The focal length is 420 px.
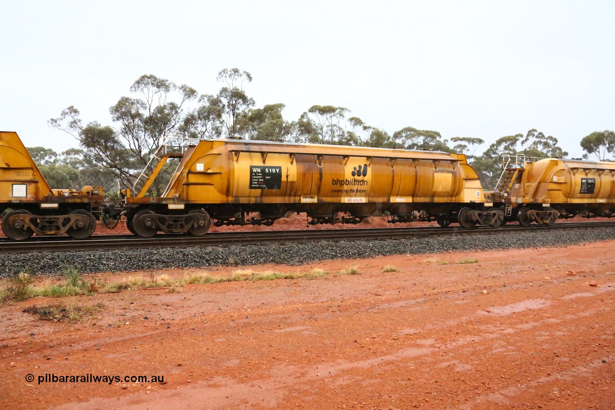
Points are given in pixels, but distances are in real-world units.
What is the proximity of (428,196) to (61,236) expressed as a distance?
44.6 feet

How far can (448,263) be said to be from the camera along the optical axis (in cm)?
1180

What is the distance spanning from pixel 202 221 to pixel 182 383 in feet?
32.7

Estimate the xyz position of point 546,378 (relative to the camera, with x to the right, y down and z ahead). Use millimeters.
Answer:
(2566, 1856, 4531)

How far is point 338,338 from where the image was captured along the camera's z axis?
5629 millimetres

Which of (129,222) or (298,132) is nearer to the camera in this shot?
(129,222)

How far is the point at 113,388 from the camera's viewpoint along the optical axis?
4188mm

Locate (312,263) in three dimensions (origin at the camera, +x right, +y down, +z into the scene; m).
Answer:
(0.14, 1.66, 12.03)

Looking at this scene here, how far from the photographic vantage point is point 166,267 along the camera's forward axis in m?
10.7

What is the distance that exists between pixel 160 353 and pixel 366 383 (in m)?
2.46

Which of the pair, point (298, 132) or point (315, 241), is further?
point (298, 132)

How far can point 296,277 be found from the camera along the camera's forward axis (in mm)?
9859

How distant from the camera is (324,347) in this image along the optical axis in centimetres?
532

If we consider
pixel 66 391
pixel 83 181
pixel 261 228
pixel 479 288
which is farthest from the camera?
pixel 83 181

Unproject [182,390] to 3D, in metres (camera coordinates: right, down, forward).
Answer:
(-1.24, 1.84, 4.19)

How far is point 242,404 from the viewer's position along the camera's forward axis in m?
3.95

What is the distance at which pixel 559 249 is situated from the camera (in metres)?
14.8

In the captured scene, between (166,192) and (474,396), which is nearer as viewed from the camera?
(474,396)

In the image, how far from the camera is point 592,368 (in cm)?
474

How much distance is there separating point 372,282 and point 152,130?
2164 cm

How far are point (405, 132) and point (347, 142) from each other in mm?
18113

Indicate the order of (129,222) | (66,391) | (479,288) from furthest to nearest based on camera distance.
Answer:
(129,222), (479,288), (66,391)

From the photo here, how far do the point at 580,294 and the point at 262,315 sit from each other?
592 centimetres
